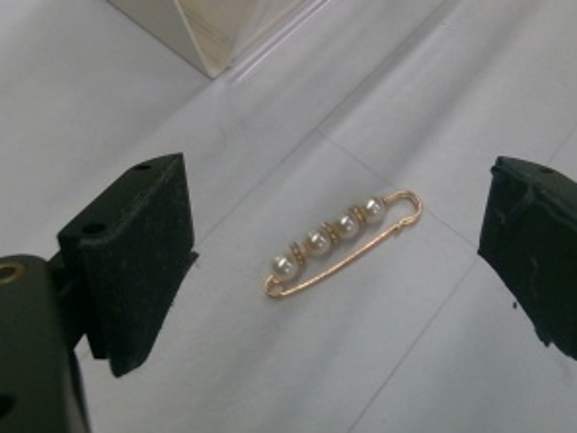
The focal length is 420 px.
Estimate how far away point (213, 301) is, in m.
0.171
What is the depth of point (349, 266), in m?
0.175
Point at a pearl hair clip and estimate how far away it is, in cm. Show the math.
Location: (326, 236)
Opposite edges: (264, 289), (413, 194)
Size in pixels = √((413 - 264)² + (289 - 194)²) = 177 px
Physical size ≈ 7.7 cm
Depth = focal length · physical size / size in pixels = 420 · 7.7 / 177 = 18.3 cm
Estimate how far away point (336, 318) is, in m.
0.167
